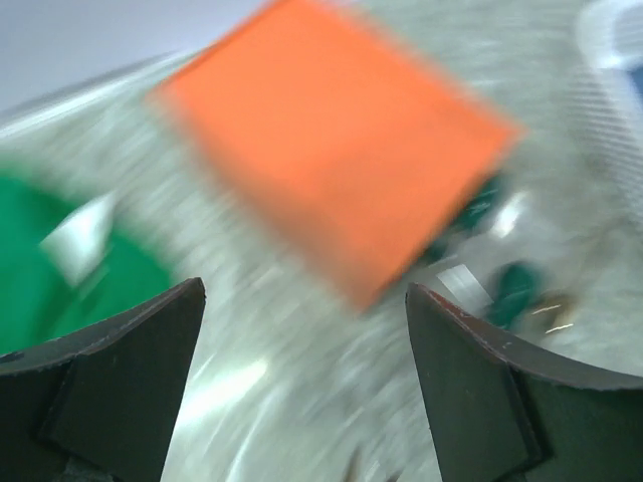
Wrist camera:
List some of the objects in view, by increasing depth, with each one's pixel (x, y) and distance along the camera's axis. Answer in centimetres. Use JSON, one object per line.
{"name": "orange square cloth", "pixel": [359, 151], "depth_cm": 29.2}
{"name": "green cloth", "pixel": [38, 305], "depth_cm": 33.5}
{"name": "white plastic basket", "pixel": [608, 98], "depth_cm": 41.9}

